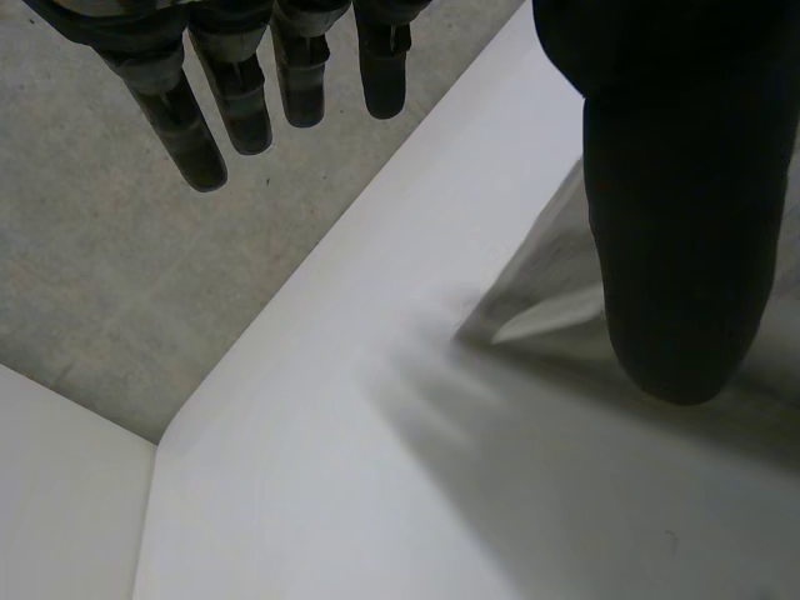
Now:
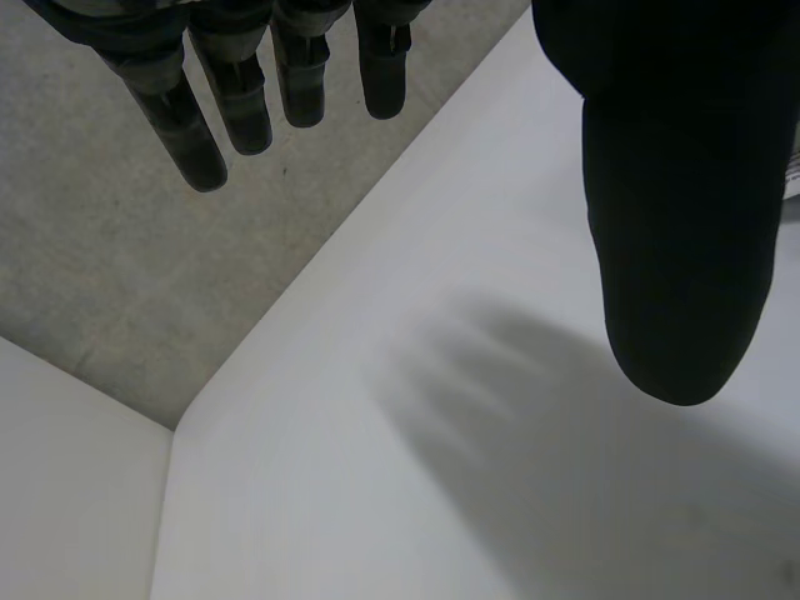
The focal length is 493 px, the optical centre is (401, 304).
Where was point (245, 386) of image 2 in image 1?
[228, 400]
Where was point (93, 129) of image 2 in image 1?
[71, 140]
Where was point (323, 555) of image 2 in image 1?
[301, 580]
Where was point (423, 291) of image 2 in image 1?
[404, 306]
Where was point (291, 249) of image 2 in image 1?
[275, 259]
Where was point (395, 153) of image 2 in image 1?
[379, 162]
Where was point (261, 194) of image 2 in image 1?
[244, 204]
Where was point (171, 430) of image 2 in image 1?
[154, 444]
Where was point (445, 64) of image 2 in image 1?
[429, 73]
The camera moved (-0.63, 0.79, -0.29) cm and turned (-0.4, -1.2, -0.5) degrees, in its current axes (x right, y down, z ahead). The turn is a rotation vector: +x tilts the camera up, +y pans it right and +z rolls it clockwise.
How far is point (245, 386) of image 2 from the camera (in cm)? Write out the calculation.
Same point in image 1: (228, 400)
Lens distortion: small
With the camera's turn undone = (228, 400) rotated by (0.4, 1.2, 0.5) degrees = (239, 394)
Parallax in y = 394 - 386 = 8 px, too small to triangulate
Estimated depth ≈ 52.2 cm
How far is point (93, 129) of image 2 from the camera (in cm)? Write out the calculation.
Same point in image 1: (71, 140)
Lens distortion: small
With the camera's turn undone = (71, 140) rotated by (0.4, 1.2, 0.5) degrees = (86, 136)
Parallax in x = 86 - 93 = -7 px, too small to triangulate
Estimated depth ≈ 54.3 cm
